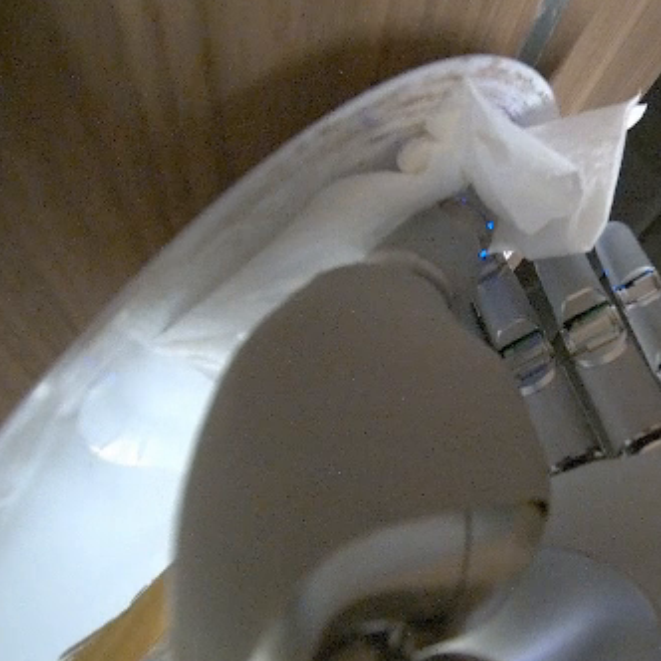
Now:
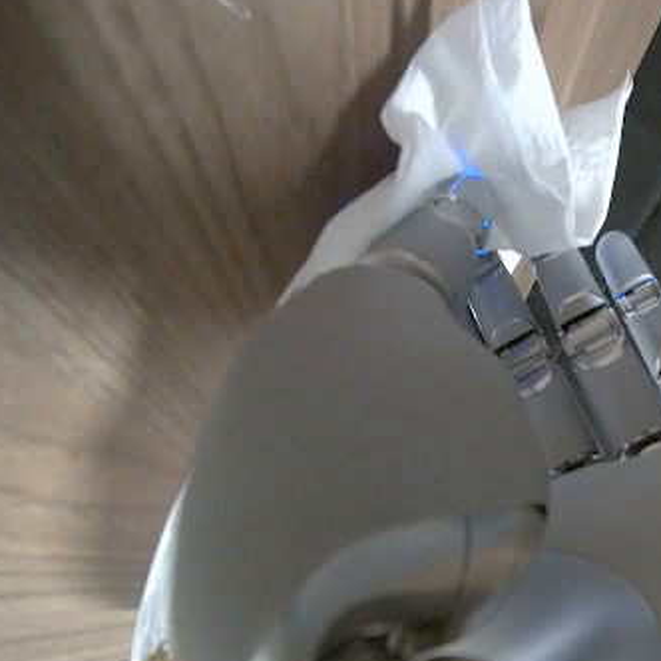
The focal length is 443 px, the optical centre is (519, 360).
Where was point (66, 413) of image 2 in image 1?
out of view
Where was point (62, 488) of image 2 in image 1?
out of view
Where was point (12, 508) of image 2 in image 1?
out of view
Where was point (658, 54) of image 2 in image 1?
out of view
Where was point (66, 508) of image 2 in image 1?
out of view
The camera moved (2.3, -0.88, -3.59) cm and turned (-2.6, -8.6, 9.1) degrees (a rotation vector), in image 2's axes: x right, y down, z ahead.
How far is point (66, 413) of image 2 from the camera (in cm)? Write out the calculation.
Same point in image 1: out of view, so can't triangulate
Depth by eye: about 9.2 cm
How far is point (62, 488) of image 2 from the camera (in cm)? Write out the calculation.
Same point in image 1: out of view, so can't triangulate
Depth by eye: about 10.3 cm
